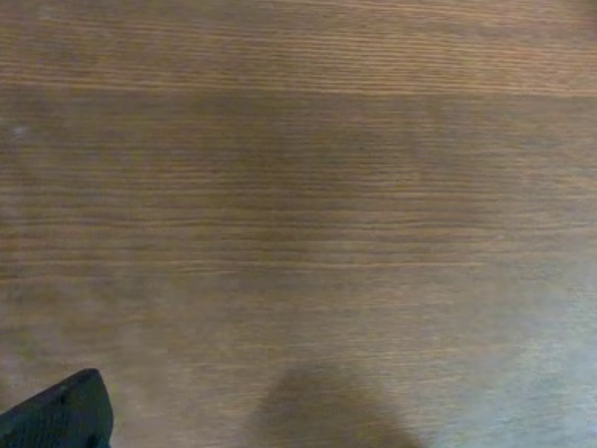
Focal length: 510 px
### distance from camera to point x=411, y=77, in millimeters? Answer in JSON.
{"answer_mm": 301}

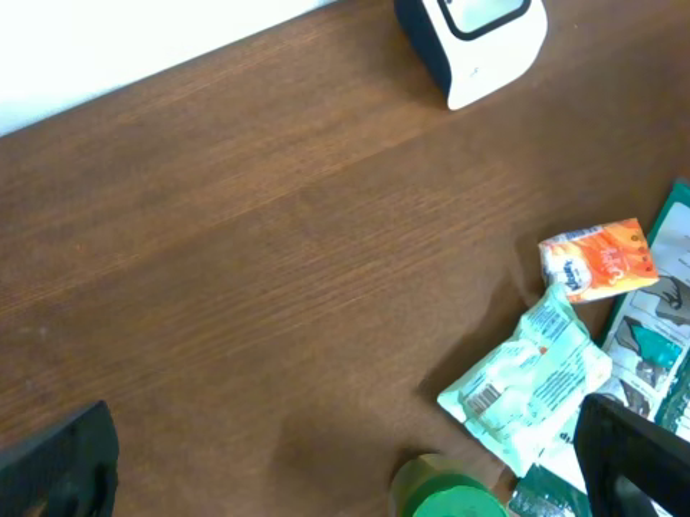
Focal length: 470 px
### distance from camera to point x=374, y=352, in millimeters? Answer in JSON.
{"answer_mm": 371}

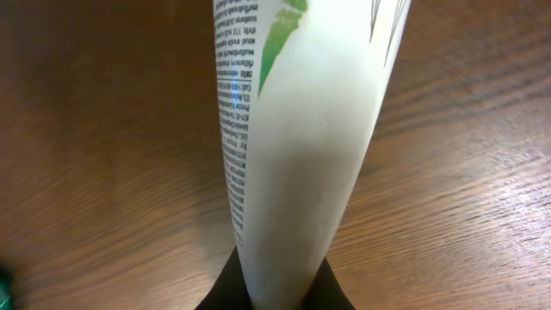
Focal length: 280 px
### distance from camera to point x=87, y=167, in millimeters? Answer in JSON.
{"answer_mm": 152}

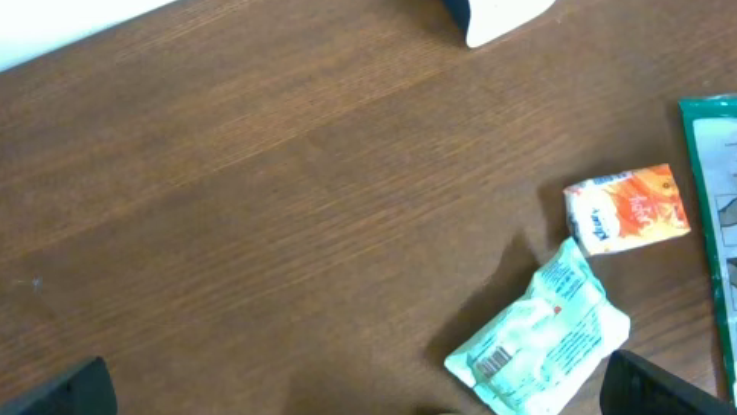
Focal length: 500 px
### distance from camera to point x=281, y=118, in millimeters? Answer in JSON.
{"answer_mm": 395}

